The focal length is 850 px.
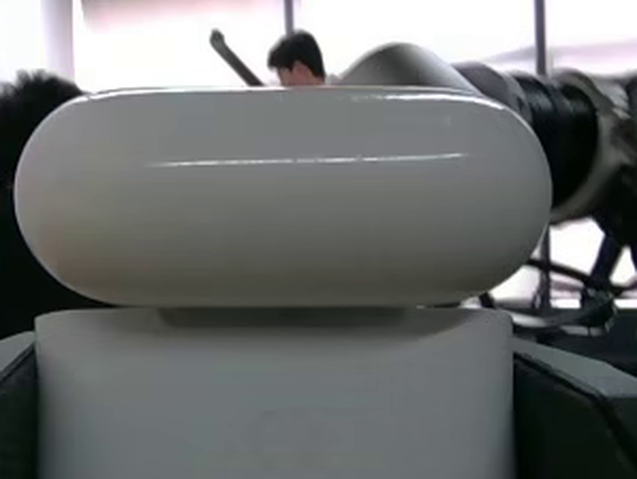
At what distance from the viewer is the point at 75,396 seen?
0.083m

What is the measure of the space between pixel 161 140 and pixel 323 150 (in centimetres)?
1.6

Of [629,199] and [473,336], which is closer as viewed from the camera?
[473,336]

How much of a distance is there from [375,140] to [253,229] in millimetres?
14

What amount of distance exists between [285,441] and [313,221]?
22 millimetres

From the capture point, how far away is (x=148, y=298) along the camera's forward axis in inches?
3.35

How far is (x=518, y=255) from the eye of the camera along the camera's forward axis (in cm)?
8.6

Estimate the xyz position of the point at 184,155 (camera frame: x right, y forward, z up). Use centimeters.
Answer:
(-1.3, 8.0, 0.8)

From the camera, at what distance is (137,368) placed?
0.084 m

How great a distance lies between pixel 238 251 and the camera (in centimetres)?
8.1

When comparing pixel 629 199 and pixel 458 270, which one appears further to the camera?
pixel 629 199

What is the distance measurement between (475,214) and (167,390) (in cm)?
3.4

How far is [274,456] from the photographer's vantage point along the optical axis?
83 mm

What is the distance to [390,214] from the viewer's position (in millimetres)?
81

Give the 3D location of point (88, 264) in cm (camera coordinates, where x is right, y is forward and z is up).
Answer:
(-2.3, 8.2, -0.2)

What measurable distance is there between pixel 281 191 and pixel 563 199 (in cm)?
33.4

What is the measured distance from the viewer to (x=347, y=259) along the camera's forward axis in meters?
0.082

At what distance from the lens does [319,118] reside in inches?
3.27

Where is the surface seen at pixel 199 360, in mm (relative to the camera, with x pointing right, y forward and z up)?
(-12, 84, -12)

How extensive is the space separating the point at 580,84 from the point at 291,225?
0.338m

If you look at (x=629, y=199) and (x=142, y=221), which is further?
(x=629, y=199)
